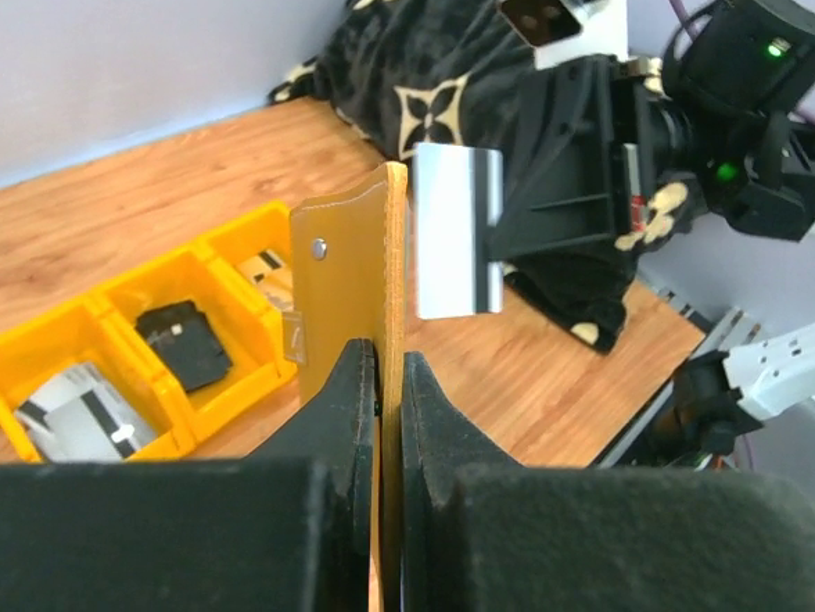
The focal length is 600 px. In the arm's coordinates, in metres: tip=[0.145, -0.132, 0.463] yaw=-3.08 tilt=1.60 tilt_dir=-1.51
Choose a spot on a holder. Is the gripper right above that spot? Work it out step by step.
Holder: pixel (359, 272)
Going straight down, the gripper lands: below the image
Error right in the image: about -0.012 m
Error up in the image: about 0.005 m
Image right, in the arm's axes = (cos(yaw), sin(yaw)) = (cos(-3.08), sin(-3.08)) = (-0.998, -0.062)
Image up, in the arm's axes = (-sin(yaw), cos(yaw)) = (0.062, -0.998)
Move = error right * image right + error up * image up = -0.012 * (-0.998, -0.062) + 0.005 * (0.062, -0.998) = (0.012, -0.004) m
New position = tip + move = (0.145, -0.132) + (0.012, -0.004) = (0.157, -0.136) m
Distance to move = sqrt(0.012^2 + (-0.004)^2) = 0.013 m
Lined up (within 0.02 m)? 0.013 < 0.02, so yes
